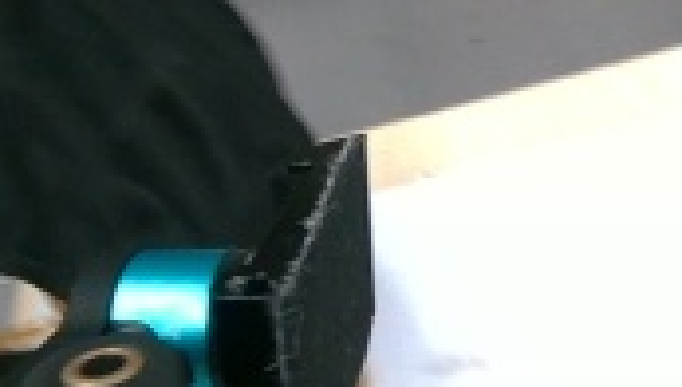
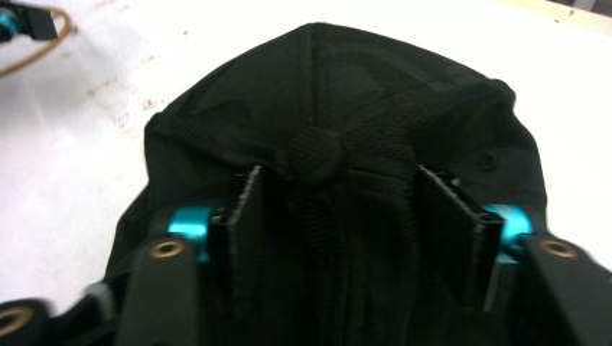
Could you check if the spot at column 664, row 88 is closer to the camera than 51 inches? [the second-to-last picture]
yes

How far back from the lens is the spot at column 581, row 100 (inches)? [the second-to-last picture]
22.5 inches

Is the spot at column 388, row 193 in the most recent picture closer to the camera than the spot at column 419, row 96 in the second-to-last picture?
yes

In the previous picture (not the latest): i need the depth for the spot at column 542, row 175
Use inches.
20.5 inches

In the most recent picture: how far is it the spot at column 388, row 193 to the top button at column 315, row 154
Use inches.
1.0 inches

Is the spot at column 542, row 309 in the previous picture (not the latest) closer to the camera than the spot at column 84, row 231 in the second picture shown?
no

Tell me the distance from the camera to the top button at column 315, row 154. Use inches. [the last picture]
3.7 inches

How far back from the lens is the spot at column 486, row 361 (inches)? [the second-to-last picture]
17.1 inches

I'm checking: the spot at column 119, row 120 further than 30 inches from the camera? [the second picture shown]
no

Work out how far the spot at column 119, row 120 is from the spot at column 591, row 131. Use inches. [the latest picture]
14.2 inches

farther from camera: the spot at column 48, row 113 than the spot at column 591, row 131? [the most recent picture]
yes

